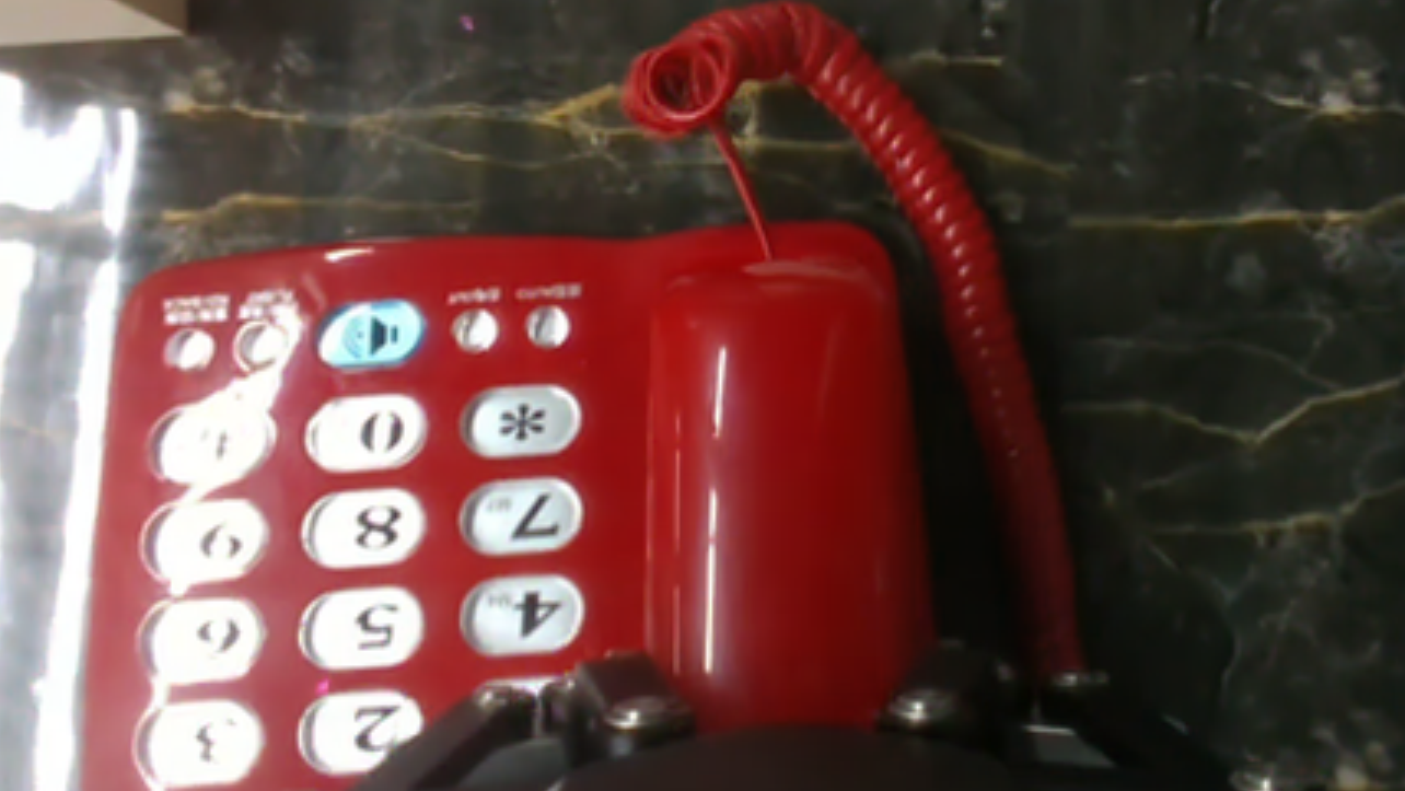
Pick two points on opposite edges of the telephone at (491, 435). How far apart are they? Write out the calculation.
Real size ~ 18.5 cm
Opposite edges: (99, 512), (1014, 333)
Size in the image = sqrt((1014 - 99)**2 + (512 - 333)**2) = 932 px
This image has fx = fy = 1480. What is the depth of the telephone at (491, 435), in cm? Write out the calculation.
Depth = focal length * real size / size in the image = 1480 * 18.5 / 932 = 29.4 cm
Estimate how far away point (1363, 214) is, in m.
0.327
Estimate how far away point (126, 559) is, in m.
0.284
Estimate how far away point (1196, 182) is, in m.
0.327
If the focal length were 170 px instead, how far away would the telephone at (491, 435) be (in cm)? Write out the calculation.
Depth = focal length * real size / size in the image = 170 * 18.5 / 932 = 3.4 cm
